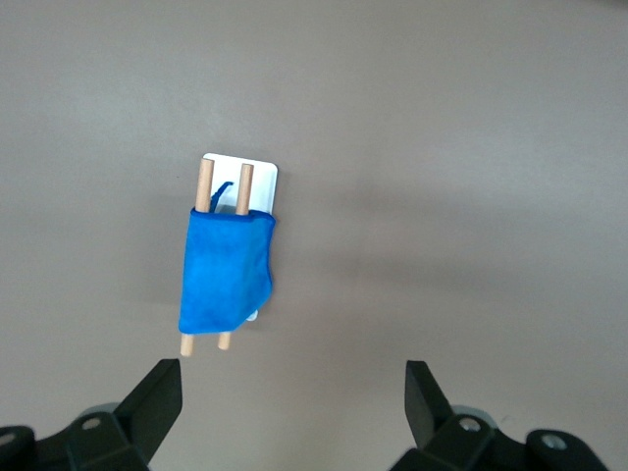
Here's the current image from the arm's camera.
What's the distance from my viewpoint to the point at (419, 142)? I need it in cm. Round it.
56 cm

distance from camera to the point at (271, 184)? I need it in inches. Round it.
22 in

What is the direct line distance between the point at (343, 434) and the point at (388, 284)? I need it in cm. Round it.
28 cm

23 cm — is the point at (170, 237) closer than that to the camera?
Nope

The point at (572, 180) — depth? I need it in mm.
579 mm

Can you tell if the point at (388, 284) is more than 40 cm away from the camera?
Yep

